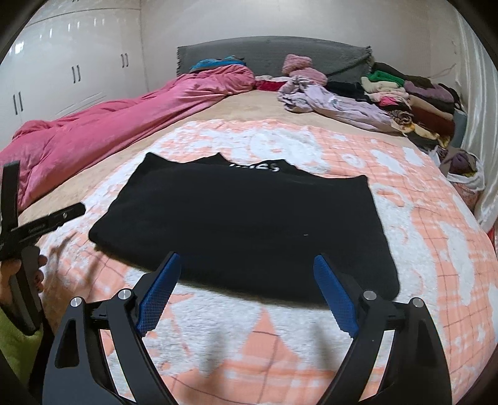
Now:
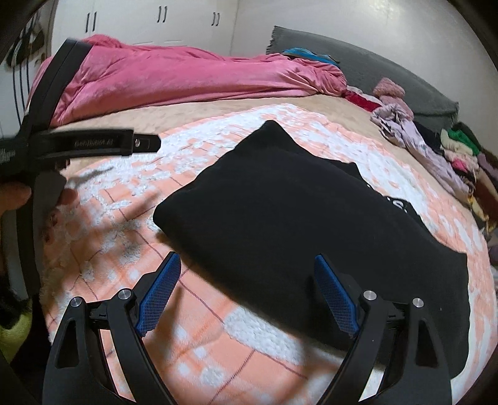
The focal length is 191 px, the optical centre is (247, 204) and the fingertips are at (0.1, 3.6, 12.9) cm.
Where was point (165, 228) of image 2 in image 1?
[97, 243]
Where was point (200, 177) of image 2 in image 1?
[109, 208]
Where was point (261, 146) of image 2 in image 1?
[144, 174]
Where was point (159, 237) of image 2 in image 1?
[96, 249]
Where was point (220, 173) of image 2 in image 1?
[121, 201]
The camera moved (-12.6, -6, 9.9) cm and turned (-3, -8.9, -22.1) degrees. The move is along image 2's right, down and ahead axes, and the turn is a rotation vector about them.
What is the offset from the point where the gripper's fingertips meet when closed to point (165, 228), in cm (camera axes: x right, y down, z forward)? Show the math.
In image 1: (97, 243)
Lens distortion: too large to triangulate
Depth by eye ≈ 14.5 cm
Right of the camera ≈ -6.7 cm
Down from the camera ≈ 1.9 cm
From the fingertips = (right, down, depth) − fingertips = (-6.7, 1.9, 14.5) − (0.1, 3.6, 12.9) = (-6.8, -1.7, 1.6) cm
Between the fingers? no
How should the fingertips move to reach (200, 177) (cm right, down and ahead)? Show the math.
In image 1: (109, 208)
Lens distortion: too large to triangulate
Depth by eye ≈ 19.1 cm
Right of the camera = (x − centre x) × depth / focal length = (200 − 247) × 19.1 / 191 = -4.7 cm
Down from the camera = (y − centre y) × depth / focal length = (177 − 204) × 19.1 / 191 = -2.7 cm
From the fingertips = (right, down, depth) − fingertips = (-4.7, -2.7, 19.1) − (0.1, 3.6, 12.9) = (-4.8, -6.3, 6.2) cm
Between the fingers? no
